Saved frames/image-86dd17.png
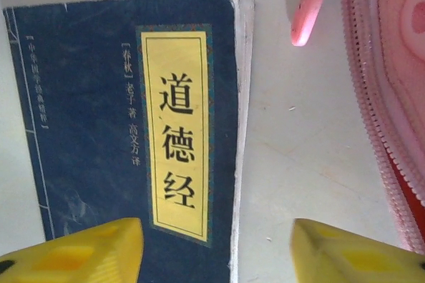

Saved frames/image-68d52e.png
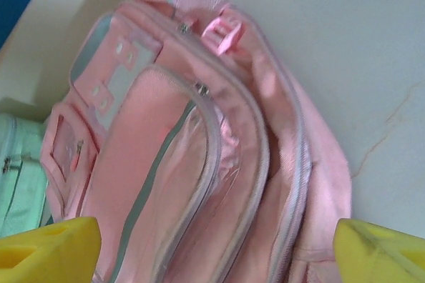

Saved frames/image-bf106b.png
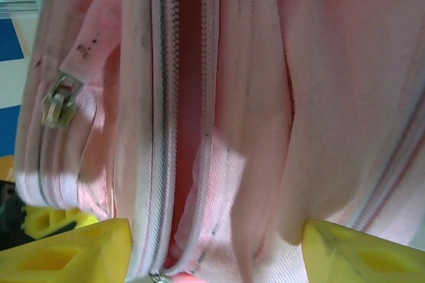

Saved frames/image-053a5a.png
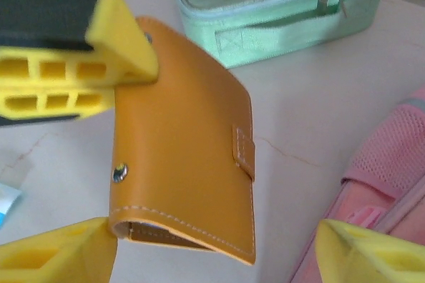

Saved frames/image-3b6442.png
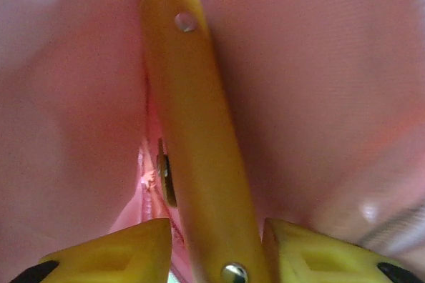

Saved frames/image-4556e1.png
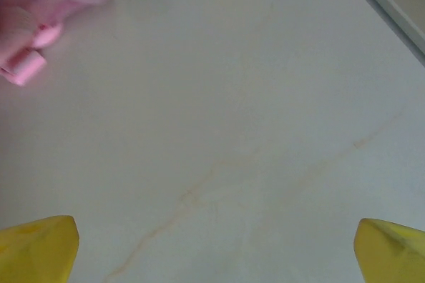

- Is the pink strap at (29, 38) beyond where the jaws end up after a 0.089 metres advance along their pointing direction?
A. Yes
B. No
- A.
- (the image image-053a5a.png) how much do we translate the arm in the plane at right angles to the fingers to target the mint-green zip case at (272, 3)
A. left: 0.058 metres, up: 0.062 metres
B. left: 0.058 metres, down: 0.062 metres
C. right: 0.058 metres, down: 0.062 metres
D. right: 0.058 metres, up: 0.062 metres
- D.
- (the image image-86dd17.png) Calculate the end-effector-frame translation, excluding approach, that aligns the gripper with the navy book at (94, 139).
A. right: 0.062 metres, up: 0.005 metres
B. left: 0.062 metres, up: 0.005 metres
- B.
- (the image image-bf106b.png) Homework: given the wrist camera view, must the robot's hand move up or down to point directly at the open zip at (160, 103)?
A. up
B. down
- A.
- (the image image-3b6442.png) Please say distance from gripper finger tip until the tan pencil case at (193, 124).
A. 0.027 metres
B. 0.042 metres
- B.
